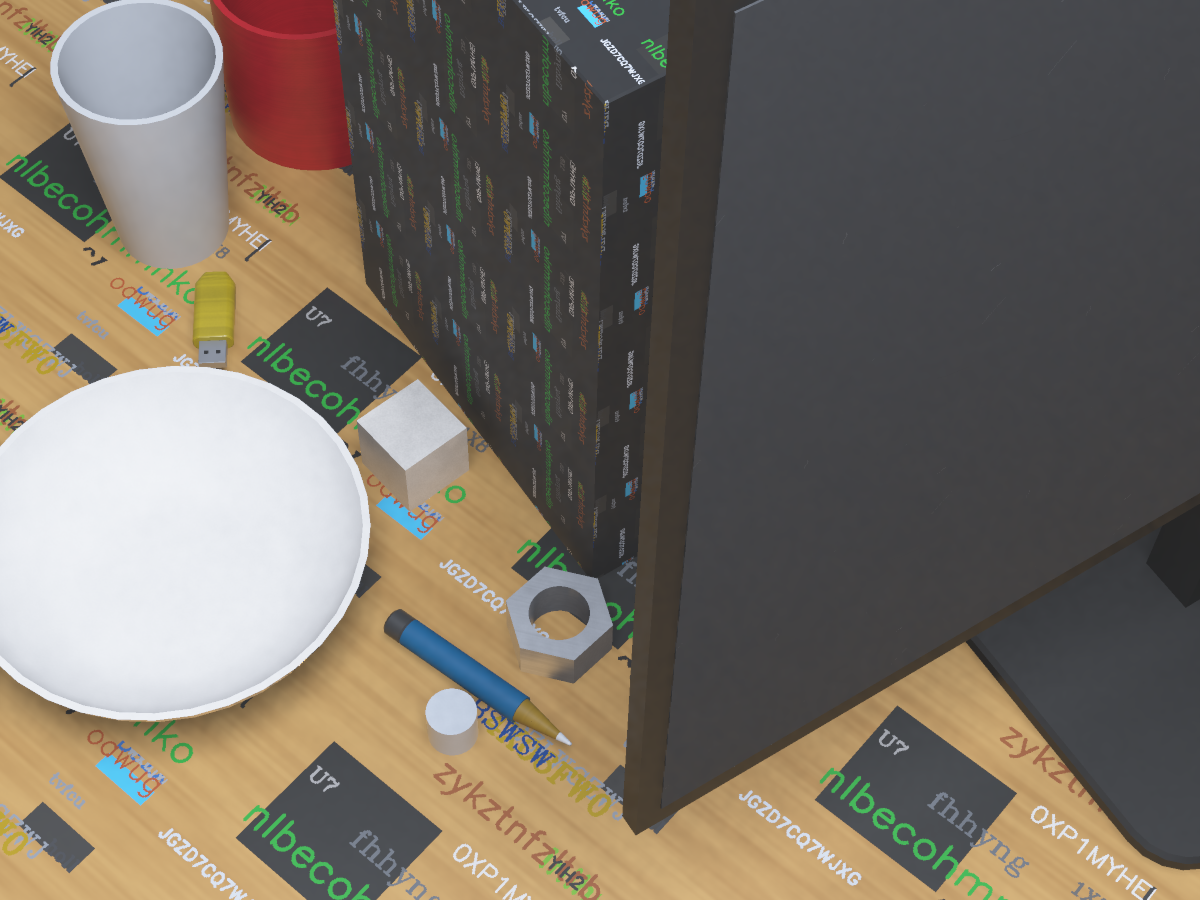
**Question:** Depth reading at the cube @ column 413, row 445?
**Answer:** It's 93.3 cm away.

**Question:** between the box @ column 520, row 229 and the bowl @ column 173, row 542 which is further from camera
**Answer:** The bowl is further away.

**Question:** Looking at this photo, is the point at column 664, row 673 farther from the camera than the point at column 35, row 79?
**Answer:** No

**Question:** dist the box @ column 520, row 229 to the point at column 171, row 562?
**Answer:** Roughly 23.2 cm.

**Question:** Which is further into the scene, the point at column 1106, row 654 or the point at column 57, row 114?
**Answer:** the point at column 57, row 114

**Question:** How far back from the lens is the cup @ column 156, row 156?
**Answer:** 94.5 cm from the camera.

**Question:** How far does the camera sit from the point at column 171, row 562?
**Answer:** Its depth is about 93.4 cm.

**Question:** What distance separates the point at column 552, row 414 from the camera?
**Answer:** That's 87.6 cm.

